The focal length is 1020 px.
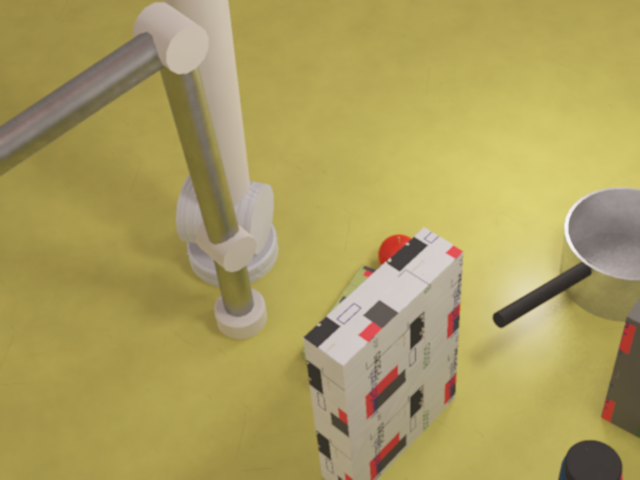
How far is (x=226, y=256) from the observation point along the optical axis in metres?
1.305

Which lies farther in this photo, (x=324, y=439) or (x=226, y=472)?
(x=226, y=472)

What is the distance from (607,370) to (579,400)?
0.063 meters

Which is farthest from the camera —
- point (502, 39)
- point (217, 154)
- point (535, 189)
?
point (502, 39)

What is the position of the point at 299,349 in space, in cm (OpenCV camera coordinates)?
(-2.9, 15.2, 142.5)

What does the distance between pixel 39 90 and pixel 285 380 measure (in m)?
0.786

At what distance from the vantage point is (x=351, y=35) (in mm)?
1882

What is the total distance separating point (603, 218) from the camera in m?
1.498

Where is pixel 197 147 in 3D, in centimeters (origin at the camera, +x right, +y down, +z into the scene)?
(-14.0, -10.6, 117.5)

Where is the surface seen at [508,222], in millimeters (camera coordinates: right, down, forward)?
(286, -27, 1554)

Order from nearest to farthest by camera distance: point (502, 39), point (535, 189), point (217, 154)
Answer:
1. point (217, 154)
2. point (535, 189)
3. point (502, 39)

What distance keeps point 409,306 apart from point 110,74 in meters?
0.395

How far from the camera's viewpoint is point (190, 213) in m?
1.441

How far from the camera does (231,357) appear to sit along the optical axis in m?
1.424

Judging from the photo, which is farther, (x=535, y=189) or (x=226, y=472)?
(x=535, y=189)

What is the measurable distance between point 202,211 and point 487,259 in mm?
463

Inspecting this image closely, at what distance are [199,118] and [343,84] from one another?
0.684m

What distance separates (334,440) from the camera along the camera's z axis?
1186mm

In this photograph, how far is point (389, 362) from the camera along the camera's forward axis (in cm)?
112.9

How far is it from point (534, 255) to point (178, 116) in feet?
2.033

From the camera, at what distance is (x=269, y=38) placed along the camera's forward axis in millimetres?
1893

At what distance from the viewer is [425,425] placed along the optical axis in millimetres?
1320
